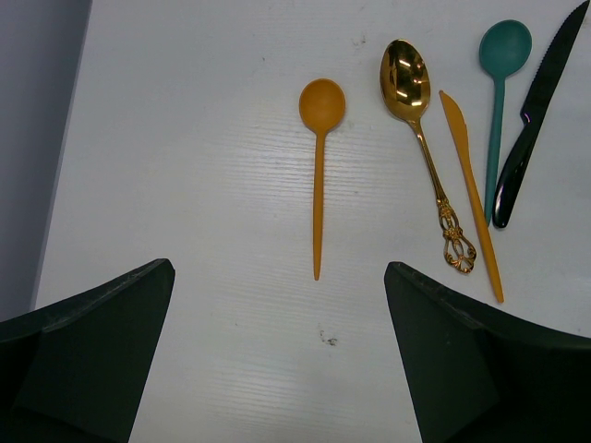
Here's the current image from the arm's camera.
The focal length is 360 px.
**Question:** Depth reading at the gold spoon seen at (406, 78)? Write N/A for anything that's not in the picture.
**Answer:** about 301 mm

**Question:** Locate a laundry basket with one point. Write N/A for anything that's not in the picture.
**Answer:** N/A

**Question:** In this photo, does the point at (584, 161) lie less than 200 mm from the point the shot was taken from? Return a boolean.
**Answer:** false

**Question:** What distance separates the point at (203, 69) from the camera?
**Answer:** about 352 mm

